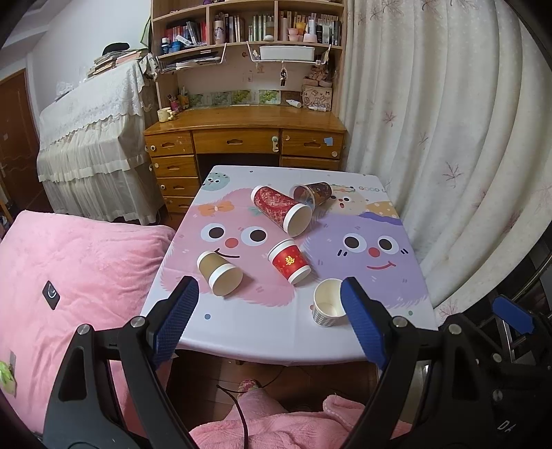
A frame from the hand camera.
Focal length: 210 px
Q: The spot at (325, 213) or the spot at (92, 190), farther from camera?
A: spot at (92, 190)
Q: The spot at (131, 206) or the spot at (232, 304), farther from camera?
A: spot at (131, 206)
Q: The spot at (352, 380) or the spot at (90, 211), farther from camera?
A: spot at (90, 211)
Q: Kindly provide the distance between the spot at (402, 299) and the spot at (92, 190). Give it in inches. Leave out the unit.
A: 100.0
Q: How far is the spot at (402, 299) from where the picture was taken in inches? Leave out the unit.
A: 18.4
